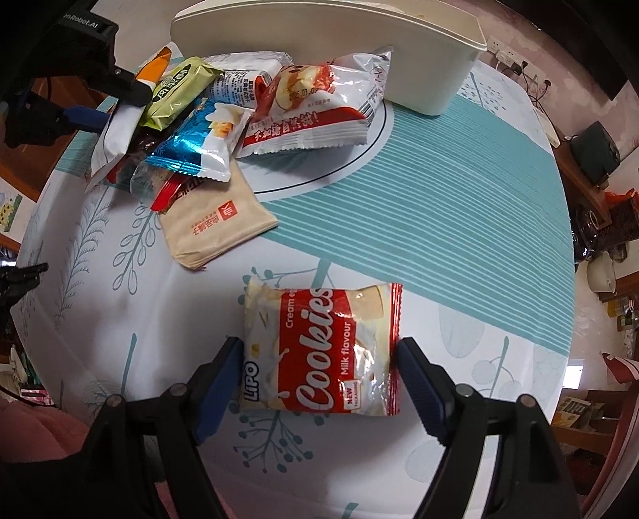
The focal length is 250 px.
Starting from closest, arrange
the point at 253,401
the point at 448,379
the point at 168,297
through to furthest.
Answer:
the point at 448,379 → the point at 253,401 → the point at 168,297

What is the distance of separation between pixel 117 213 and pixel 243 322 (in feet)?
0.471

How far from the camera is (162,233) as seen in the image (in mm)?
135

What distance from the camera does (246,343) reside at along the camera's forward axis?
112 millimetres

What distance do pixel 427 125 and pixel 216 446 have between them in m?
0.271

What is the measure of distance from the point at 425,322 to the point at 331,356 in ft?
0.187

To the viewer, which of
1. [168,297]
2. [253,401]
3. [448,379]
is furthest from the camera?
[168,297]

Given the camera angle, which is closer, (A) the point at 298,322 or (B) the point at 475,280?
(A) the point at 298,322

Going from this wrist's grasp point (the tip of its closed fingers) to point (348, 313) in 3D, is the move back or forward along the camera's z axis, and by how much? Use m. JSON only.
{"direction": "back", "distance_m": 0.019}

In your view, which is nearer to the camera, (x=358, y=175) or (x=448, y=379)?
(x=448, y=379)

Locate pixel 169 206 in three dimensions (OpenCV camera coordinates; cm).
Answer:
(-8.9, -4.1, 12.1)

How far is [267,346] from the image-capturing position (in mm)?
108

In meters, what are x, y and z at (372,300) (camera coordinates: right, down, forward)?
(0.025, 0.012, 0.115)

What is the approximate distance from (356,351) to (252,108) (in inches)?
6.74

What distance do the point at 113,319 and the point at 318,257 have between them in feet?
0.485

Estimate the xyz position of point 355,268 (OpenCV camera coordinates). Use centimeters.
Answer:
(1.9, -0.4, 13.0)

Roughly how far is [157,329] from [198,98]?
0.518 feet

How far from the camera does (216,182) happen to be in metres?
0.124

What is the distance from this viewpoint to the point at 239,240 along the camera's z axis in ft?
0.406

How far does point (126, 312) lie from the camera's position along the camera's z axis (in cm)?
12.3

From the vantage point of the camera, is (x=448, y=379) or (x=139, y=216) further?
(x=139, y=216)

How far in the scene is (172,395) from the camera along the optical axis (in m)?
0.066

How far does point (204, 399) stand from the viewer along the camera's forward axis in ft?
0.219

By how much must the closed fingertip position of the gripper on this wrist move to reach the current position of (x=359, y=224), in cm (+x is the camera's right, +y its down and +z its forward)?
(2.1, -6.5, 0.7)

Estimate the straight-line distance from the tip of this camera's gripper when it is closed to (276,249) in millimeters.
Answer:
56

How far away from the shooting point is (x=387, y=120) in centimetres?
15.8

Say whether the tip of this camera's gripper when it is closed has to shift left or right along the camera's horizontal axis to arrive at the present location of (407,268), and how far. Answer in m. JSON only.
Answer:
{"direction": "right", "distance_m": 0.048}
